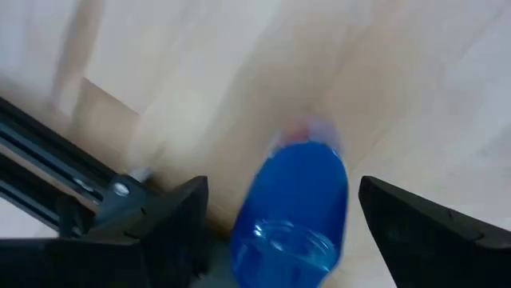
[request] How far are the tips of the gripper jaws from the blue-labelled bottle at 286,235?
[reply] 1.9cm.
